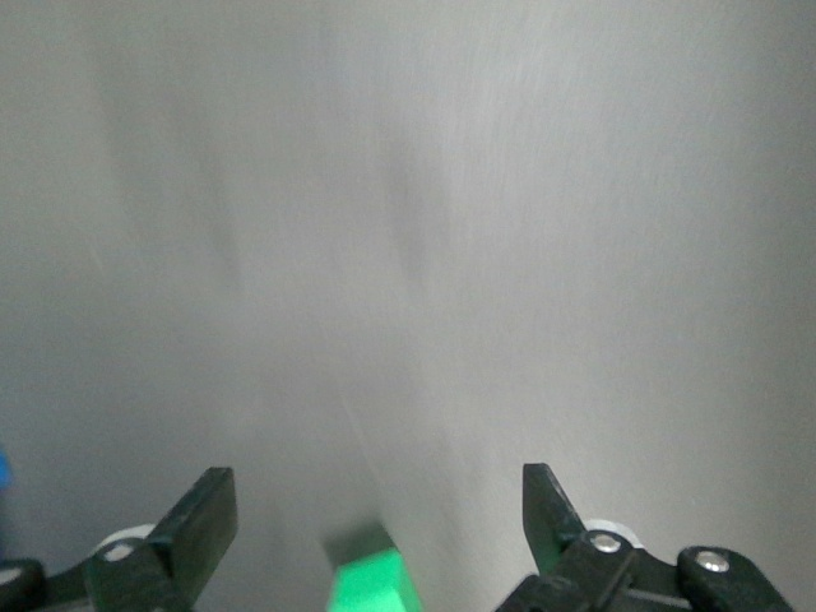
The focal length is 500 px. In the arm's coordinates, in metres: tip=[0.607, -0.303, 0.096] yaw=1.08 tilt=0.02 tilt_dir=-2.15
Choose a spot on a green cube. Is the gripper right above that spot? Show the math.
Green cube: pixel (375, 583)
Where the gripper would land: (396, 411)
Gap right in the image ~ -0.012 m
Gap up in the image ~ -0.084 m
Image right, in the arm's axes = (cos(yaw), sin(yaw)) = (cos(1.08), sin(1.08)) = (0.471, 0.882)
Image up, in the arm's axes = (-sin(yaw), cos(yaw)) = (-0.882, 0.471)
Move = gap right * image right + gap up * image up = -0.012 * (0.471, 0.882) + (-0.084) * (-0.882, 0.471) = (0.068, -0.050) m
Target = tip + move = (0.607, -0.303) + (0.068, -0.050) = (0.675, -0.353) m
Length of the move = sqrt(0.068**2 + (-0.050)**2) = 0.084 m
Lined up (within 0.02 m)? 0.084 >= 0.02, so no
